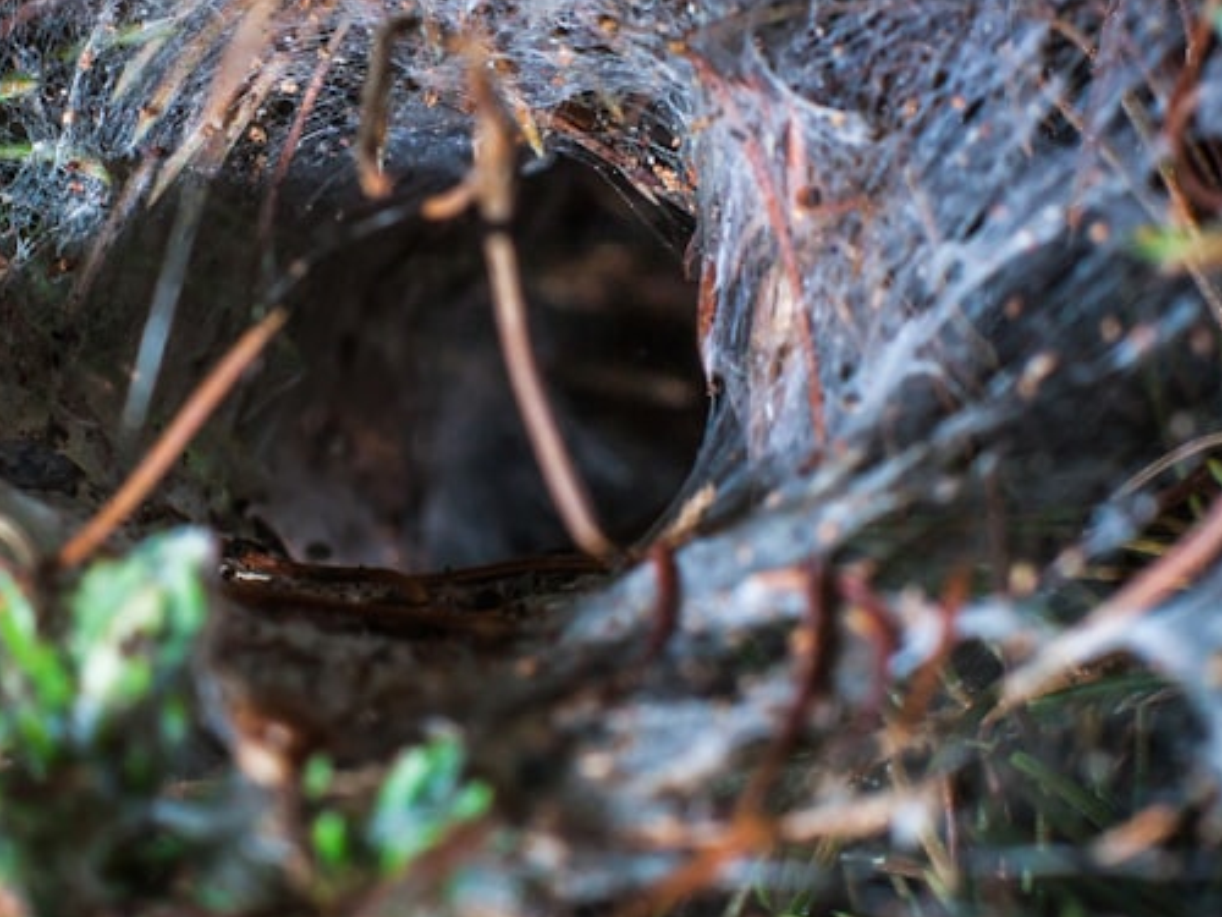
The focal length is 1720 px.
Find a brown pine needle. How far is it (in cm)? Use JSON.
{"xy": [521, 324], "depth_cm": 6.5}
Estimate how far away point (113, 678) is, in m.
0.064
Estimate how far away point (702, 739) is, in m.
0.065
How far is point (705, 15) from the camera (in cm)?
9.1
